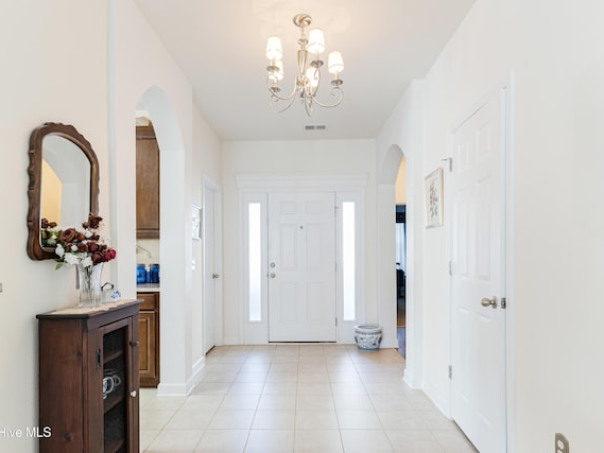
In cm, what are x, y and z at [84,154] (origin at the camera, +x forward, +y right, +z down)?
(204, -105, -35)

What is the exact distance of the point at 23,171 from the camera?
1.62m

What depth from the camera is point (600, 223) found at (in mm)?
1532

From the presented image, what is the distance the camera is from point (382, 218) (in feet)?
19.0

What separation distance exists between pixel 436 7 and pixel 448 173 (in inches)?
44.2

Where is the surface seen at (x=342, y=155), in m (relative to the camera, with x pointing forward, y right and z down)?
(5.93, 0.56, -0.99)

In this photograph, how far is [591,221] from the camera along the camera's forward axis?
5.18ft

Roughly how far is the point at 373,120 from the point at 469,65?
2315 mm

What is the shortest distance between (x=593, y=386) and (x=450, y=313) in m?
1.58

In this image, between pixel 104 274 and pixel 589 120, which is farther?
pixel 104 274

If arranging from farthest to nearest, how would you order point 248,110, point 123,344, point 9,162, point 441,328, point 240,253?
point 240,253 → point 248,110 → point 441,328 → point 123,344 → point 9,162

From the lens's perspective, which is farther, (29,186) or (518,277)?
(518,277)

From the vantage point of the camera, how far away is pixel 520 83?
6.91 ft

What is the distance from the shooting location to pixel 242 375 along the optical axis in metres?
4.38

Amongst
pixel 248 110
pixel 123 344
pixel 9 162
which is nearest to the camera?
pixel 9 162

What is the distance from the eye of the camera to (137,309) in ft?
7.32

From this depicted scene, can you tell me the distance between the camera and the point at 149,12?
107 inches

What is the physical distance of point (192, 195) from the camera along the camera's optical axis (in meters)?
4.23

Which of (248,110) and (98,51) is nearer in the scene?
(98,51)

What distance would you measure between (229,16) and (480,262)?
222 cm

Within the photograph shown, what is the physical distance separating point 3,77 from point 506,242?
2.35m

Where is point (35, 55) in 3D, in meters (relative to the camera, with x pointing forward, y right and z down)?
(1.70, -1.08, -0.69)

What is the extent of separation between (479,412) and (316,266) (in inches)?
137
